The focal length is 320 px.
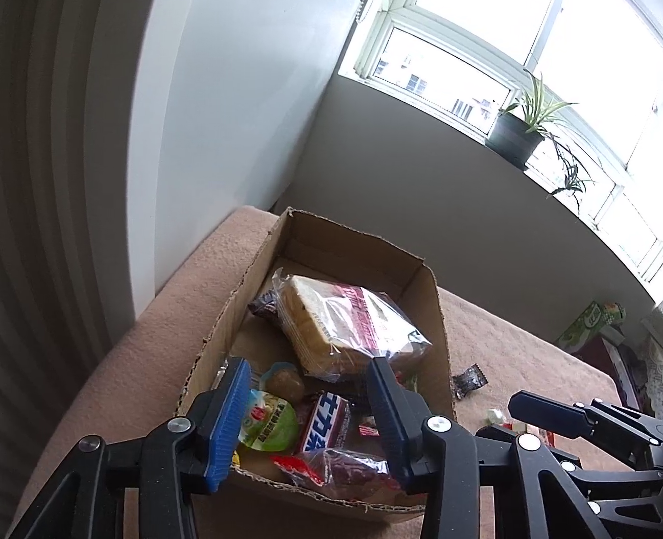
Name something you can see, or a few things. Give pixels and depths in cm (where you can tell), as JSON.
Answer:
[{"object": "bread bag", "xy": [351, 327], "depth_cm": 22.5}, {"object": "bright window sill", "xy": [468, 130]}, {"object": "dark wrapper", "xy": [264, 308], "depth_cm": 25.1}]

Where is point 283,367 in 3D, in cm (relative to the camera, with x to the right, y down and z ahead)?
(-3.3, 6.8, 21.2)

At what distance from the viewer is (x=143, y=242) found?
192 mm

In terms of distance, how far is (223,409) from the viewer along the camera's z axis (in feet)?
0.267

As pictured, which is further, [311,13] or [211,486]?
[311,13]

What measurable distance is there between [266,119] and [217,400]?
37.9cm

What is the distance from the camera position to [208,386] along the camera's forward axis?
7.14 inches

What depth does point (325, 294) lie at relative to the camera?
0.246m

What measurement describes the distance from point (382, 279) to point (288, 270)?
0.105 metres

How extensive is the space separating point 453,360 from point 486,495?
6.25 inches

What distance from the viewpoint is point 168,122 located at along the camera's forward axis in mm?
168

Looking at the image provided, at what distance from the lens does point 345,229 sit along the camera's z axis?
325 mm

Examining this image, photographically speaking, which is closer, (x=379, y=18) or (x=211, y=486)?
(x=211, y=486)

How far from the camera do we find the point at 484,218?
77.9cm

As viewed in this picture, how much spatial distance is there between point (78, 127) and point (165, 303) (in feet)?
0.541

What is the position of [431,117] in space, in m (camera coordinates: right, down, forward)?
(0.242, -0.363, 0.664)

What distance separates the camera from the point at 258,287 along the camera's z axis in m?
0.279

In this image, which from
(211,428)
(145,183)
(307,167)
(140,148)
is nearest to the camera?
(211,428)
